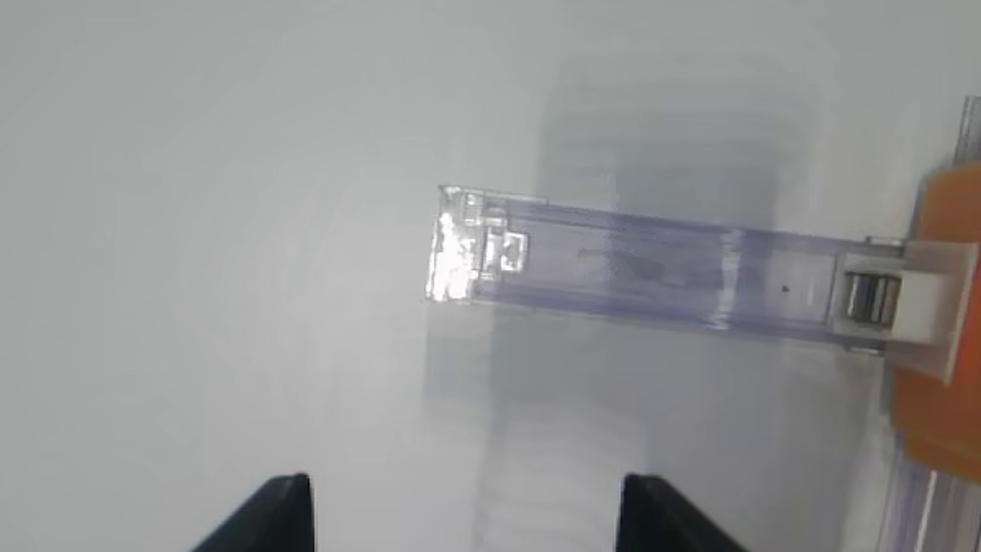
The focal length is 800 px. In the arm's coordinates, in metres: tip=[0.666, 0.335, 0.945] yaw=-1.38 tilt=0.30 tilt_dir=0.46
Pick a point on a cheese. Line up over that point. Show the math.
Cheese: at (940, 325)
Where the gripper would land: (494, 360)
Offset right in the image ≈ 0.125 m
Offset up in the image ≈ 0.018 m
Image right, in the arm's axes = (cos(yaw), sin(yaw)) = (cos(-1.38), sin(-1.38)) = (0.190, -0.982)
Image up, in the arm's axes = (-sin(yaw), cos(yaw)) = (0.982, 0.190)
Move = offset right × image right + offset up × image up = 0.125 × (0.190, -0.982) + 0.018 × (0.982, 0.190) = (0.041, -0.119) m
New position = tip + move = (0.666, 0.335) + (0.041, -0.119) = (0.707, 0.216) m
Distance to move = √(0.041² + (-0.119)²) = 0.126 m
Lined up before moving (within 0.02 m)? 0.126 ≥ 0.02, so no
